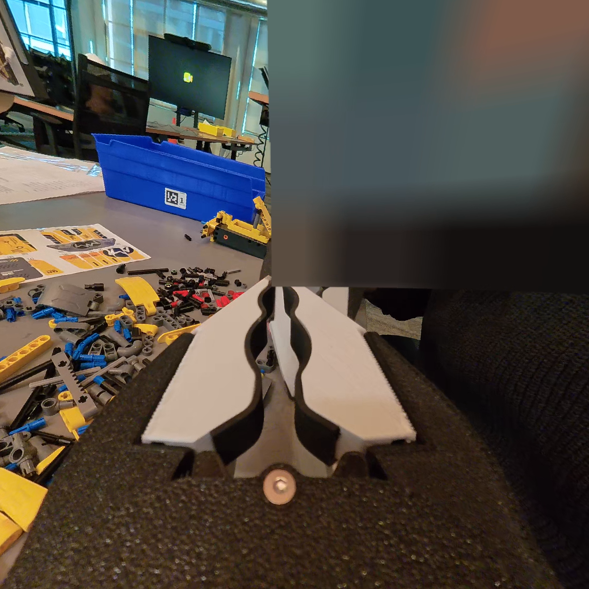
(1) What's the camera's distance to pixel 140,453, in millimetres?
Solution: 57 mm, roughly.
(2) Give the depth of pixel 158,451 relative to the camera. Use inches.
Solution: The depth is 2.3 in.
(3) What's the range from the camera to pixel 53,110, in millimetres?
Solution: 1733 mm, roughly.
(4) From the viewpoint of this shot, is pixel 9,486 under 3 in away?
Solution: No.
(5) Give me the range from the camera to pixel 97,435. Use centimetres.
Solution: The camera is 6.1 cm from pixel 97,435.
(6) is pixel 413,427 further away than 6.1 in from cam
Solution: No.
